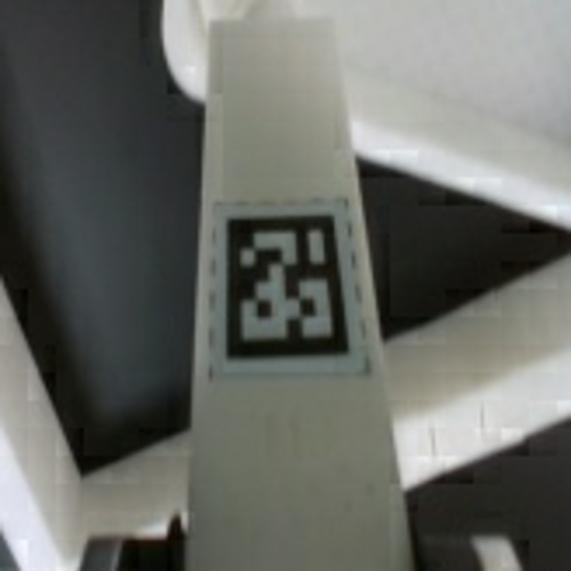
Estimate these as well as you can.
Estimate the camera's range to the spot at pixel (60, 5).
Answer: 19.8 cm.
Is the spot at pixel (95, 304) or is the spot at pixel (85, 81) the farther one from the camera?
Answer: The spot at pixel (95, 304).
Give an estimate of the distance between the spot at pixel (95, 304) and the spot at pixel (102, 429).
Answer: 4.2 cm.
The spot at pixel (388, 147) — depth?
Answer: 18.9 cm.
